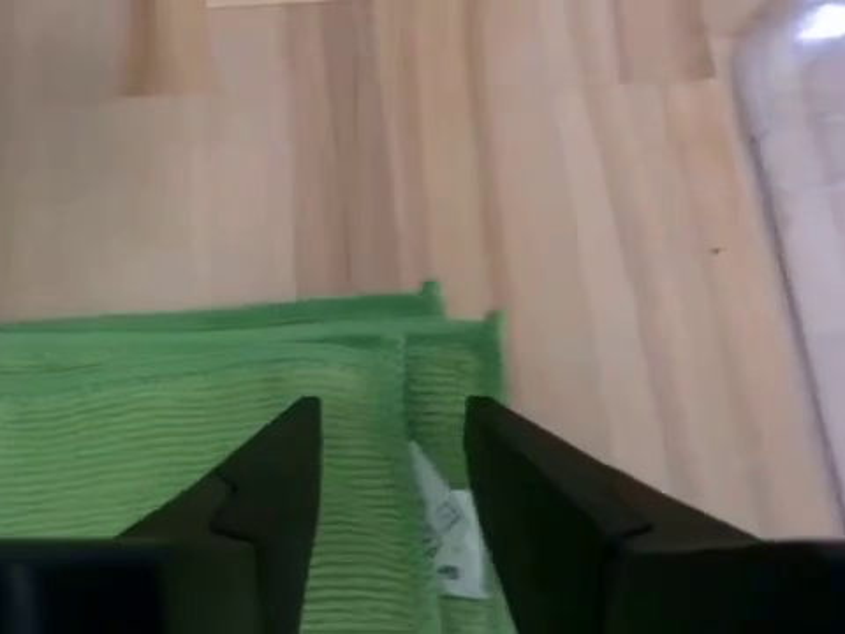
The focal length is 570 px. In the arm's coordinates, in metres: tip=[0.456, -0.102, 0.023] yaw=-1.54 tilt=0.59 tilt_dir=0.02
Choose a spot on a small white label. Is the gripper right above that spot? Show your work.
Small white label: pixel (444, 522)
Where the gripper would land: (394, 424)
Offset right in the picture: about 0.011 m
Offset up in the picture: about -0.022 m
Picture right, in the arm's axes = (cos(yaw), sin(yaw)) = (cos(-1.54), sin(-1.54)) = (0.031, -1.000)
Picture up, in the arm's axes = (-sin(yaw), cos(yaw)) = (1.000, 0.031)
Move = offset right * picture right + offset up * picture up = 0.011 * (0.031, -1.000) + (-0.022) * (1.000, 0.031) = (-0.022, -0.012) m
New position = tip + move = (0.456, -0.102) + (-0.022, -0.012) = (0.434, -0.114) m
Length of the move = sqrt((-0.022)^2 + (-0.012)^2) = 0.025 m
Lined up (within 0.02 m)? 0.025 >= 0.02, so no
